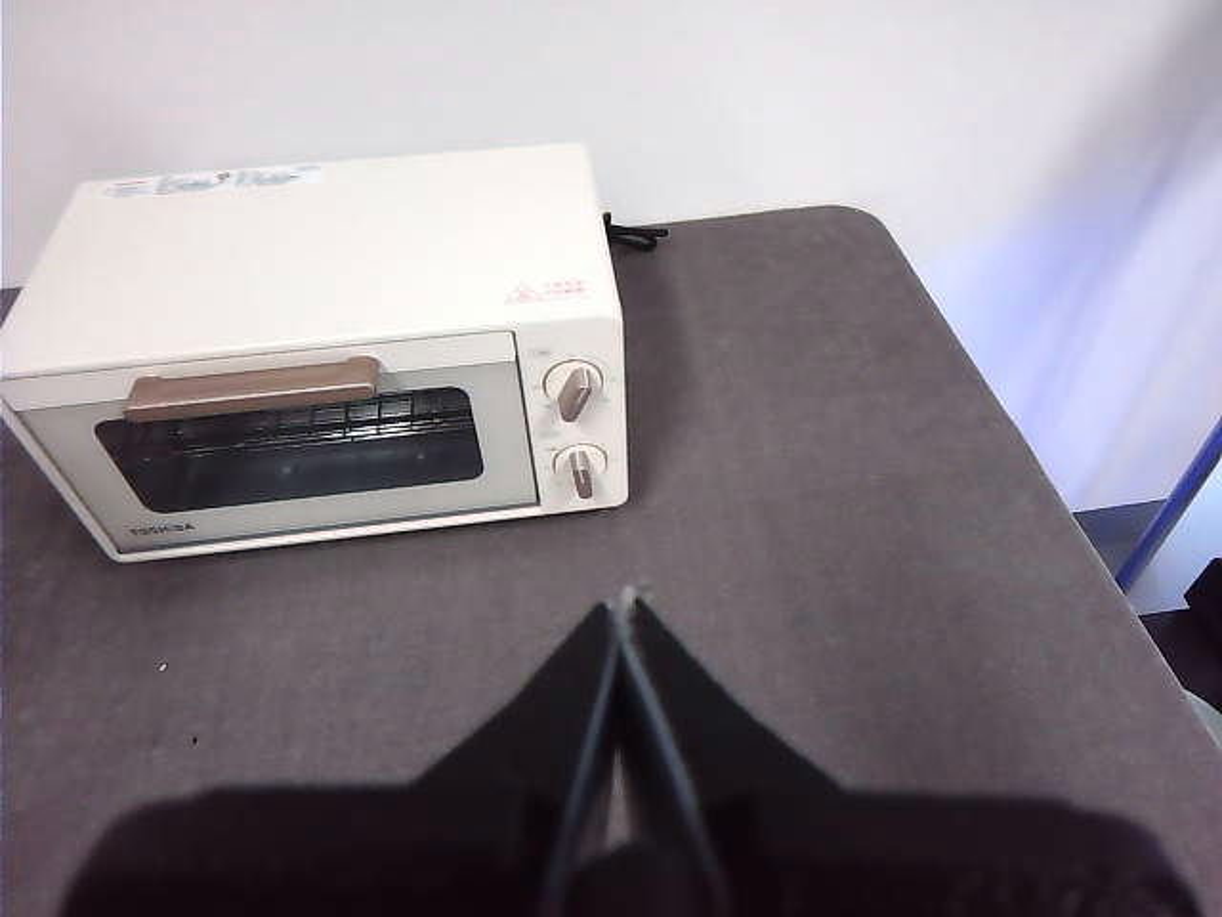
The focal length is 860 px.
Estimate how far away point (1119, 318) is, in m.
1.175
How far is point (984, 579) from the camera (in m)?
0.616
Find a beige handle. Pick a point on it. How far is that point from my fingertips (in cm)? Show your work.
Where the fingertips would meet: at (625, 621), depth ~ 13.4 cm
Beige handle: at (329, 383), depth ~ 47.6 cm
Ahead = object depth - fingertip depth = 47.6 - 13.4 = 34.2 cm
Right of the fingertips ~ -16.4 cm
Down from the fingertips ~ -6.6 cm
Total distance = sqrt(ahead**2 + right**2 + down**2) = sqrt(34.2**2 + (-16.4)**2 + (-6.6)**2) = 38.5 cm
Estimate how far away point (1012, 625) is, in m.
0.591
